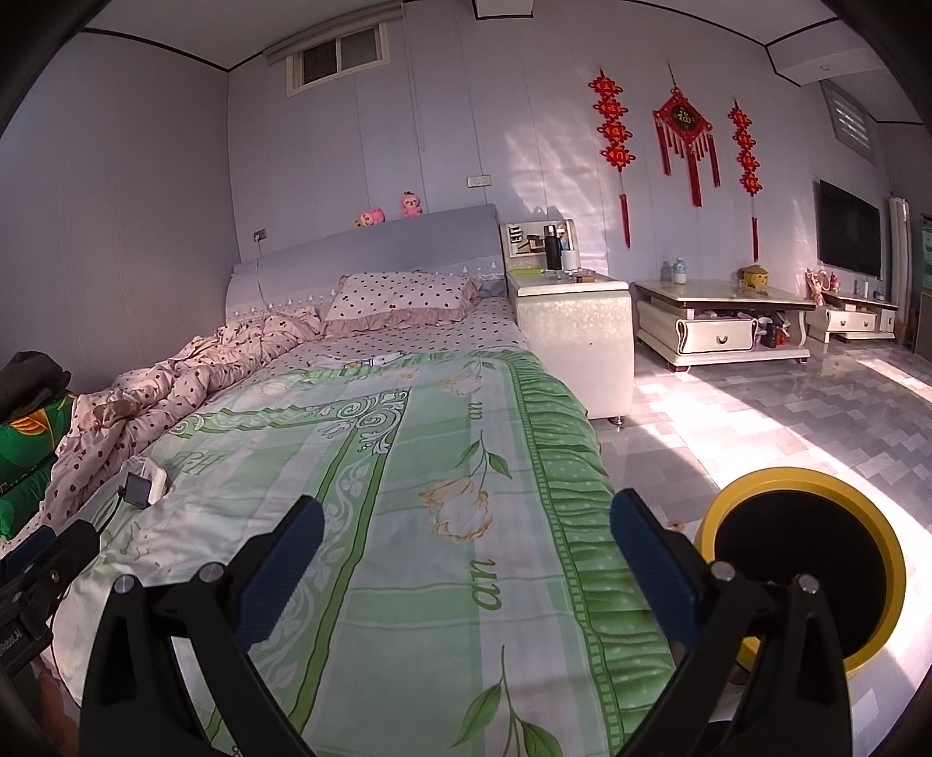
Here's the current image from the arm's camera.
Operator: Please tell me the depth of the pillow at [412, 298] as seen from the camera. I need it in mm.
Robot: Somewhere near 1723 millimeters.
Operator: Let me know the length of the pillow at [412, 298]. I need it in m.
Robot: Roughly 0.796 meters.
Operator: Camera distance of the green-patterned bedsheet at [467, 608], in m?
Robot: Roughly 0.268 meters from the viewpoint.
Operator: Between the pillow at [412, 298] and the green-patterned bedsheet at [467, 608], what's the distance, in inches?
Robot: ~63.9 inches
